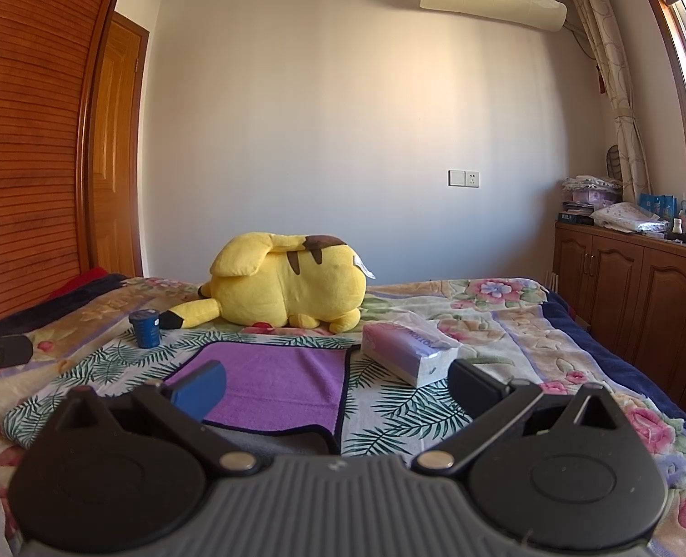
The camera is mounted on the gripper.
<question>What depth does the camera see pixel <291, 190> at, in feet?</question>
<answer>5.5</answer>
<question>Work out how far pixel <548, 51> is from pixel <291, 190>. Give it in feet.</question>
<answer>5.7</answer>
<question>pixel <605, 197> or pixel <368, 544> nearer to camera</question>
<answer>pixel <368, 544></answer>
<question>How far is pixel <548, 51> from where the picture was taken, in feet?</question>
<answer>4.4</answer>
